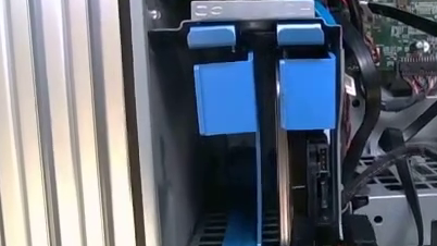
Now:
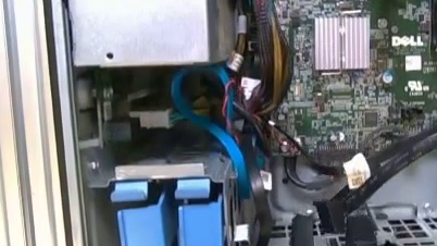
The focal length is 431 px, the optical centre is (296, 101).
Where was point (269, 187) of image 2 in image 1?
[351, 94]
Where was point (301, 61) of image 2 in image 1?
out of view
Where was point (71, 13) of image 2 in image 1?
out of view
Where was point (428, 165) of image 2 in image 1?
out of view
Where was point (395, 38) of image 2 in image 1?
out of view
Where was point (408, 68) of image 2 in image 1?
out of view
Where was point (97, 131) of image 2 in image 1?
out of view
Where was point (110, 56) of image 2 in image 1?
out of view
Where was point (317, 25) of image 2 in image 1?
out of view
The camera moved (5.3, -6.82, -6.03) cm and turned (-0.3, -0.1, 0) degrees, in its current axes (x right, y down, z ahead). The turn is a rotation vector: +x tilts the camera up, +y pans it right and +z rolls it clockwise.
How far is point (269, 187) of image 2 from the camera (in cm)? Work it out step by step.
Same point in image 1: (351, 94)
Lens distortion: small
Corrected for the turn = (351, 94) rotated by (0.3, 0.1, 0) degrees = (352, 92)
Disparity in y = 92 - 187 = -95 px
Pixels from centre = 92 - 101 = -9 px
Depth = (focal length * move down - pixels from centre * move ahead) / disparity = (431 * (-6.82) - (-9) * (-6.03)) / (-95) = (-2939.42 - 54.27) / (-95) = -2993.69 / (-95) = 31.5 cm
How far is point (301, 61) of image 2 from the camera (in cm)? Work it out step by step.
Same point in image 1: out of view, so can't triangulate
Depth by eye ≈ 34.6 cm
